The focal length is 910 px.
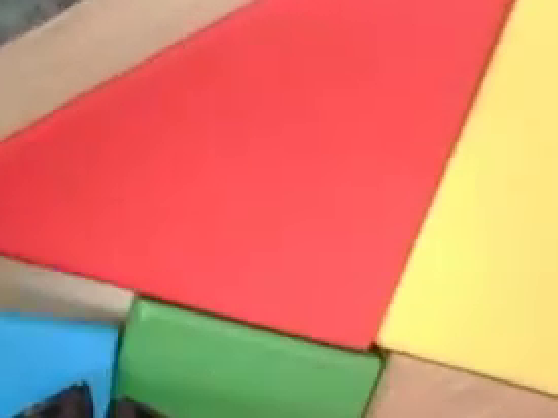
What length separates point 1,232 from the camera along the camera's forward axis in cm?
11.3

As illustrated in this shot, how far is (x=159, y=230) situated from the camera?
4.57 inches

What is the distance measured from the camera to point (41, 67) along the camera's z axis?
0.360ft

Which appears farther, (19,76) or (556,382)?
(556,382)

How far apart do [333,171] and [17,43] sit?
0.138 ft

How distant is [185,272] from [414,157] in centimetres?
3.2

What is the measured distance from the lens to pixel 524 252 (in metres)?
0.12

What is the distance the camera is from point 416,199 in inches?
4.73

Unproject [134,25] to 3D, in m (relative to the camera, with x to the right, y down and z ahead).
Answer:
(-0.017, -0.022, 0.110)

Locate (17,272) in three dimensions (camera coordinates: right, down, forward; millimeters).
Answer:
(-36, 9, 122)

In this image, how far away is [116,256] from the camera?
116 mm

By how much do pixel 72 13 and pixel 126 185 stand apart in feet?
0.07

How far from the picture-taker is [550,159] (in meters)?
0.12

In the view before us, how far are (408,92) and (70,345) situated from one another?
5.4 cm

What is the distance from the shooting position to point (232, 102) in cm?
11.3

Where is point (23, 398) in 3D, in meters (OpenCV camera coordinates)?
(-0.034, 0.025, 0.119)

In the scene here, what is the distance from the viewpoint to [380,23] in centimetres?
11.4

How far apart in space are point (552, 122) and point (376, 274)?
2.9cm
